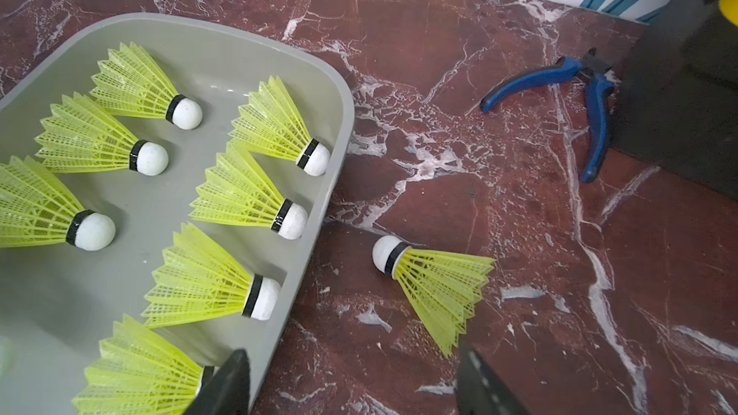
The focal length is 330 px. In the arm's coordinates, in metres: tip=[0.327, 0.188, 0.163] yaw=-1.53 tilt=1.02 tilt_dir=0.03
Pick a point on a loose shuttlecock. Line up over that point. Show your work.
Loose shuttlecock: at (436, 289)
Going straight down, the gripper lands at: (348, 384)
Error right in the image ≈ 0.055 m
Error up in the image ≈ 0.048 m
Image right, in the arm's axes = (cos(yaw), sin(yaw)) = (cos(-1.53), sin(-1.53)) = (0.041, -0.999)
Image up, in the arm's axes = (-sin(yaw), cos(yaw)) = (0.999, 0.041)
Move = error right × image right + error up × image up = 0.055 × (0.041, -0.999) + 0.048 × (0.999, 0.041) = (0.050, -0.053) m
Goal = tip + move = (0.327, 0.188) + (0.050, -0.053) = (0.377, 0.135) m
Length of the move = √(0.050² + (-0.053)²) = 0.073 m
Lined up to begin with (within 0.02 m)? 0.073 ≥ 0.02, so no
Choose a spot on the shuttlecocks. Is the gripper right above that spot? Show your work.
Shuttlecocks: at (212, 283)
Going straight down, the gripper lands at: (348, 384)
Error right in the image ≈ -0.086 m
Error up in the image ≈ 0.050 m
Image right, in the arm's axes = (cos(yaw), sin(yaw)) = (cos(-1.53), sin(-1.53)) = (0.041, -0.999)
Image up, in the arm's axes = (-sin(yaw), cos(yaw)) = (0.999, 0.041)
Move = error right × image right + error up × image up = -0.086 × (0.041, -0.999) + 0.050 × (0.999, 0.041) = (0.046, 0.088) m
Goal = tip + move = (0.327, 0.188) + (0.046, 0.088) = (0.373, 0.276) m
Length of the move = √(0.046² + 0.088²) = 0.099 m
Lined up (within 0.02 m)? 0.099 ≥ 0.02, so no
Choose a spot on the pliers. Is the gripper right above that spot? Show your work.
Pliers: at (598, 113)
Going straight down, the gripper lands at: (348, 384)
Error right in the image ≈ 0.227 m
Error up in the image ≈ 0.201 m
Image right, in the arm's axes = (cos(yaw), sin(yaw)) = (cos(-1.53), sin(-1.53)) = (0.041, -0.999)
Image up, in the arm's axes = (-sin(yaw), cos(yaw)) = (0.999, 0.041)
Move = error right × image right + error up × image up = 0.227 × (0.041, -0.999) + 0.201 × (0.999, 0.041) = (0.210, -0.219) m
Goal = tip + move = (0.327, 0.188) + (0.210, -0.219) = (0.537, -0.031) m
Length of the move = √(0.210² + (-0.219)²) = 0.303 m
Lined up (within 0.02 m)? 0.303 ≥ 0.02, so no
